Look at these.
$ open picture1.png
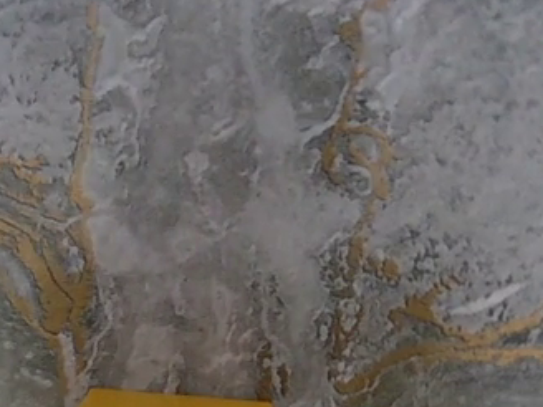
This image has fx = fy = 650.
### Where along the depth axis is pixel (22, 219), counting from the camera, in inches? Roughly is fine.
approx. 4 inches

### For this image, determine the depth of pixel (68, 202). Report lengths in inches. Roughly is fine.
approx. 4 inches

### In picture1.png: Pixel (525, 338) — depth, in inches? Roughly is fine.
approx. 4 inches

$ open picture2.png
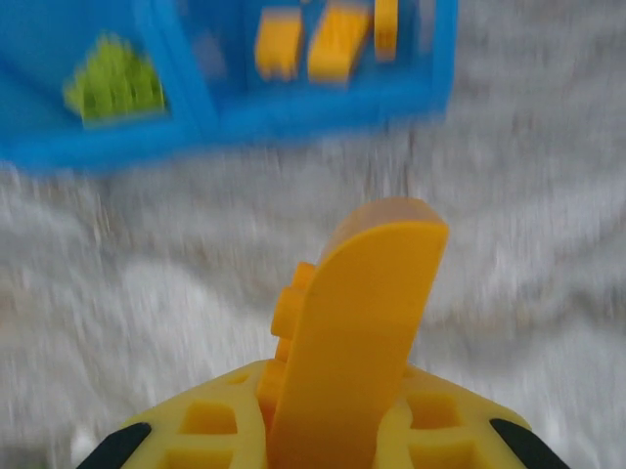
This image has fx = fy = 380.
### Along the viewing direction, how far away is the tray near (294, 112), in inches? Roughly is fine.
approx. 9 inches

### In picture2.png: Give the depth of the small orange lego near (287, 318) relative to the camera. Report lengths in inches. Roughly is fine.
approx. 3 inches

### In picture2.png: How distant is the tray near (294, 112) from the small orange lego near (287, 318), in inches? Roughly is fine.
approx. 7 inches

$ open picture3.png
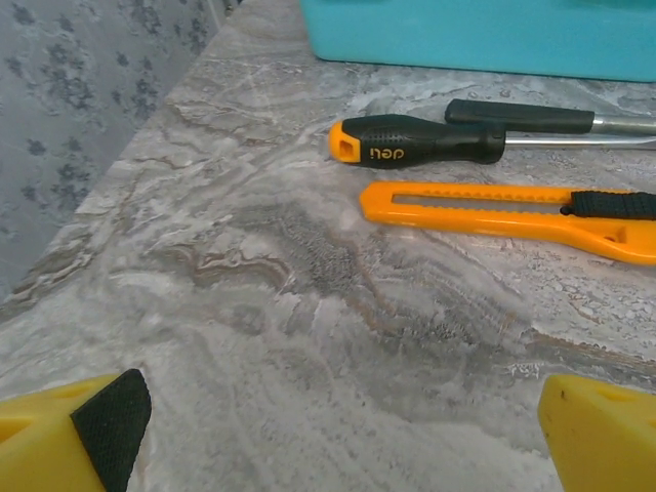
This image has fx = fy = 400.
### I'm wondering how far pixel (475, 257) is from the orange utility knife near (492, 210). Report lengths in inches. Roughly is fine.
approx. 1 inch

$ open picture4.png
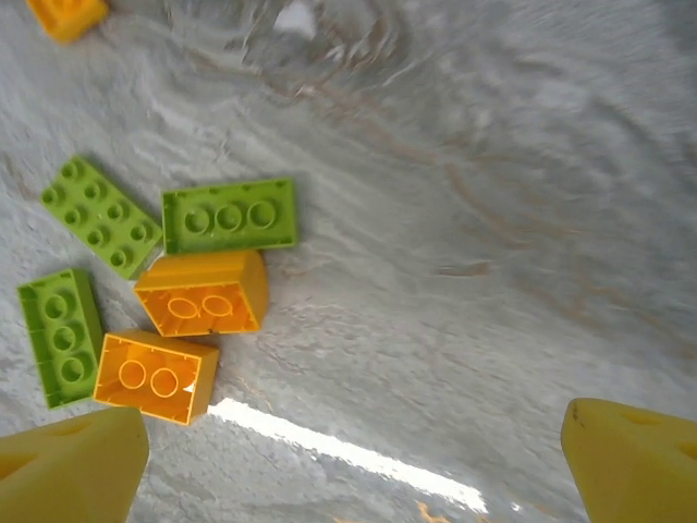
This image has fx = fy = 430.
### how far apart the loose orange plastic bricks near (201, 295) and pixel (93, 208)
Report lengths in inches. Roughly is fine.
approx. 3 inches

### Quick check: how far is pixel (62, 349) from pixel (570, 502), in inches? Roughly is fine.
approx. 10 inches

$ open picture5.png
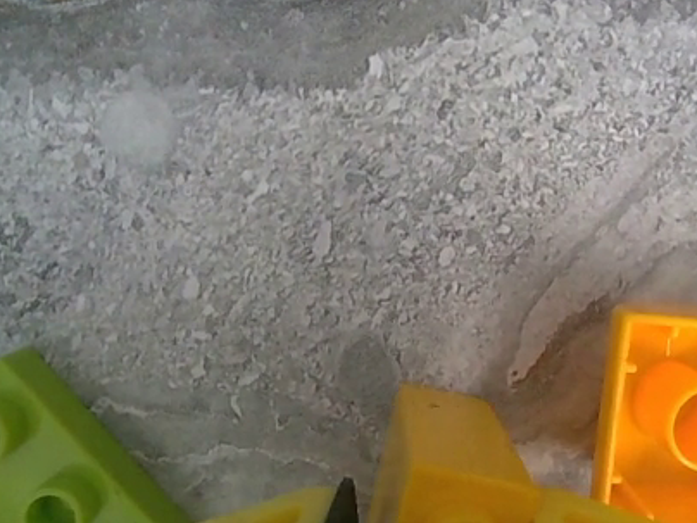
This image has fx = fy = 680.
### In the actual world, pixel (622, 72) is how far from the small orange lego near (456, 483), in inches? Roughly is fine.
approx. 3 inches

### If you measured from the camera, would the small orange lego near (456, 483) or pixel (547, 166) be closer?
the small orange lego near (456, 483)

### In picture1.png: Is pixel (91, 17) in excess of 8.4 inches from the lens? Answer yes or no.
no

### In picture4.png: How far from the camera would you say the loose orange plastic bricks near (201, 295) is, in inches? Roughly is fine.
approx. 7 inches

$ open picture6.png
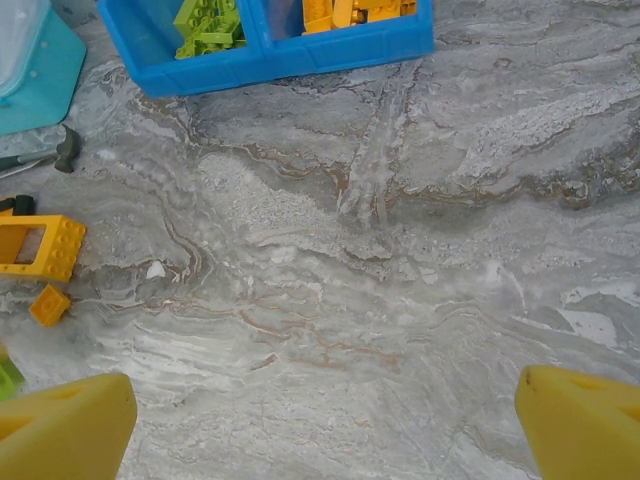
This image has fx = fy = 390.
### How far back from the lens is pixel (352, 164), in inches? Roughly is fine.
approx. 14 inches

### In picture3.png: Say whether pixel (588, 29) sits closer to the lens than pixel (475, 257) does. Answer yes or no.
no

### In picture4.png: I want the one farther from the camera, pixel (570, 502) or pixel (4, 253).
pixel (4, 253)

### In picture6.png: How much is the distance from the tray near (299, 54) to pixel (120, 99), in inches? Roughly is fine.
approx. 10 inches

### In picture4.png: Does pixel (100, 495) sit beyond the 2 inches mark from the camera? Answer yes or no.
yes

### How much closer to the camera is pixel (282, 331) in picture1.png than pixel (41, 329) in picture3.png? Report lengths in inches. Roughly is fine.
4 inches

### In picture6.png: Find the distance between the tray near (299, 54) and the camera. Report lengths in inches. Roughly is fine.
approx. 14 inches

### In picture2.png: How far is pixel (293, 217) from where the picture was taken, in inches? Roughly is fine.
approx. 11 inches

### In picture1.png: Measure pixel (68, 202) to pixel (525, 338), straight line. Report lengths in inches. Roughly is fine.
approx. 3 inches

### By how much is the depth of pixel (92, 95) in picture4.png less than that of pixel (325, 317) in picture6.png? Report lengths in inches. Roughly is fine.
4 inches

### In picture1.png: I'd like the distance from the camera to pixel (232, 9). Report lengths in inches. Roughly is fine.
approx. 4 inches

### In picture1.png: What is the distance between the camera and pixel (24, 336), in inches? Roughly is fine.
approx. 4 inches

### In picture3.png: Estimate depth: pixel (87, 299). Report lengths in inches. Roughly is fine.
approx. 9 inches

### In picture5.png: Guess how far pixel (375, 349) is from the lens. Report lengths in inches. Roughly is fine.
approx. 4 inches

